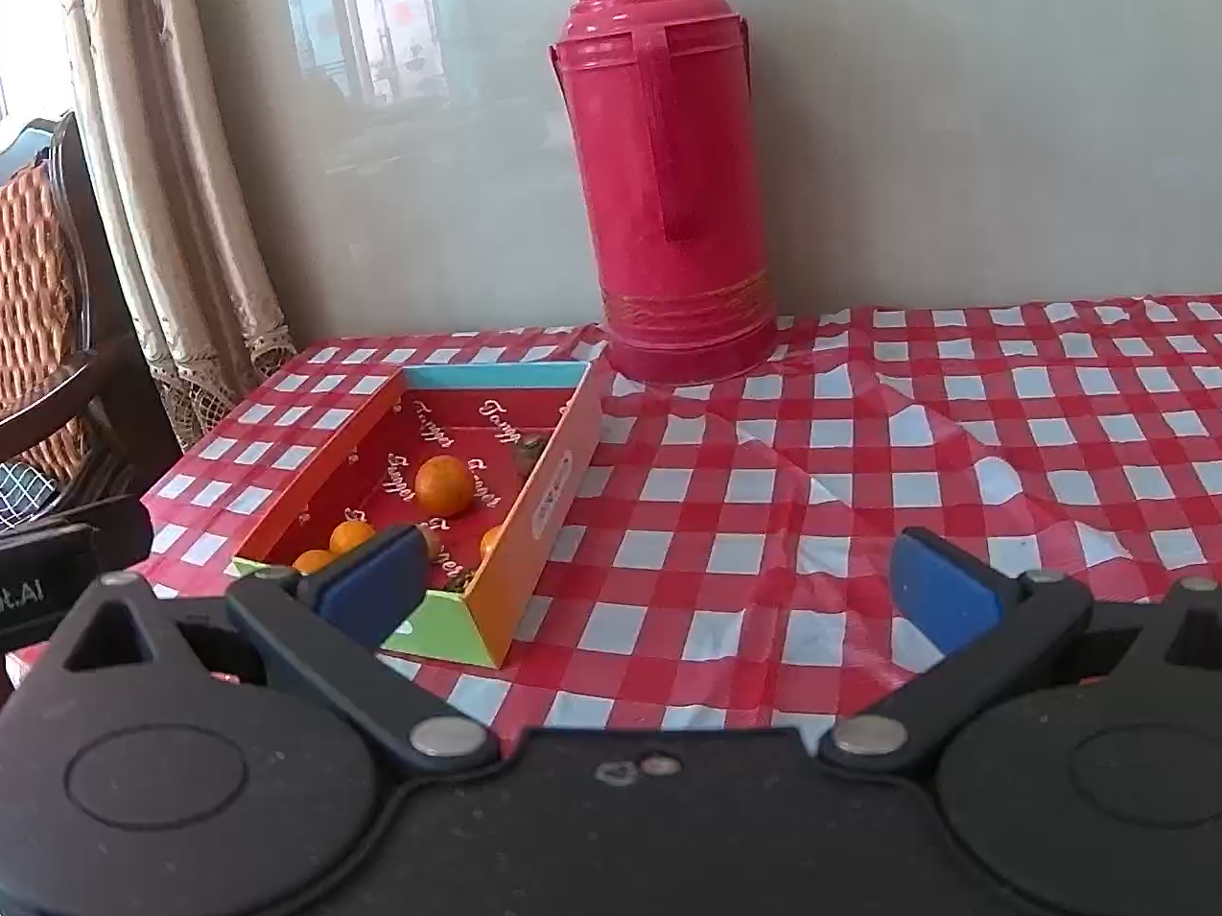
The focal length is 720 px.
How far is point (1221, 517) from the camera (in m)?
0.322
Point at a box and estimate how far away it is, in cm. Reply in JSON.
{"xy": [474, 415], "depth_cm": 54.1}
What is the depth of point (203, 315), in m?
0.716
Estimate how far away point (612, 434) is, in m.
0.518
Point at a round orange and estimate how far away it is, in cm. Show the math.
Position in the image: (441, 484)
Edges: (436, 456), (452, 516)
Size in pixels = √((452 − 436)² + (516 − 456)²) = 62 px
Actual size ≈ 3.9 cm
Depth = focal length × actual size ÷ size in pixels = 720 × 3.9 ÷ 62 = 45.3 cm
